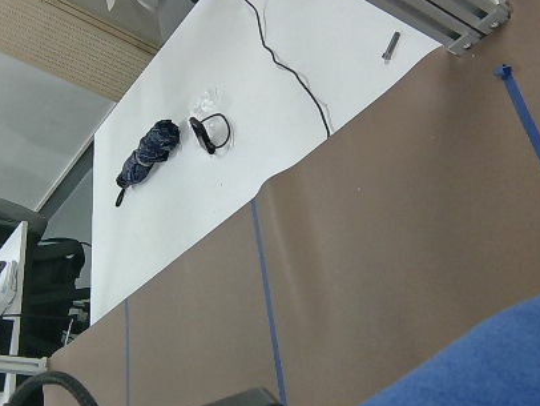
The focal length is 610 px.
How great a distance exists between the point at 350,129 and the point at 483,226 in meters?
0.230

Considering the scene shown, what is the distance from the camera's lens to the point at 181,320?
991 millimetres

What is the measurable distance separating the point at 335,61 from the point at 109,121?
92.6 centimetres

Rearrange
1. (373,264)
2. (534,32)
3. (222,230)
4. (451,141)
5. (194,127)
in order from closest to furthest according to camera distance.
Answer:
(534,32) → (451,141) → (373,264) → (222,230) → (194,127)

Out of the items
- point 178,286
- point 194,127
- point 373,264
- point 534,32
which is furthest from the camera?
point 194,127

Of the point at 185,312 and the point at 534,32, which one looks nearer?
the point at 534,32

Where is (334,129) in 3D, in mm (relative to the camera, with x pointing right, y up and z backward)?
(100, 114, -959)

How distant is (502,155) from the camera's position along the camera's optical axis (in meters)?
0.599

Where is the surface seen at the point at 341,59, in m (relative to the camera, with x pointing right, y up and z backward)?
(0.113, 0.229, -0.982)

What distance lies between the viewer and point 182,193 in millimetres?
1294

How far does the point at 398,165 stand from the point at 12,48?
8.359 ft

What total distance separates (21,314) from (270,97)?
1390mm

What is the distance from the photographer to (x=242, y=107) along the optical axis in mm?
1184

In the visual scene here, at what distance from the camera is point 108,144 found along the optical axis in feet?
5.574

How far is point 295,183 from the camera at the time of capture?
0.835 meters

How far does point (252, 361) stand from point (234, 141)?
481 mm

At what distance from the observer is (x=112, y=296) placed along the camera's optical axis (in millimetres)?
1454

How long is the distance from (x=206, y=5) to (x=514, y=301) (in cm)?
106.0

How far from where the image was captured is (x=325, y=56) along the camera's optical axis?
1.017 metres

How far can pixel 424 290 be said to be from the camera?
637 mm

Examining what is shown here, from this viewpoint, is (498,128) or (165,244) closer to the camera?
(498,128)

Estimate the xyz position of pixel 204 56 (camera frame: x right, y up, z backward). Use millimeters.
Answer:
(-147, 327, -1355)

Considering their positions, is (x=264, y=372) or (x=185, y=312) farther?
(x=185, y=312)
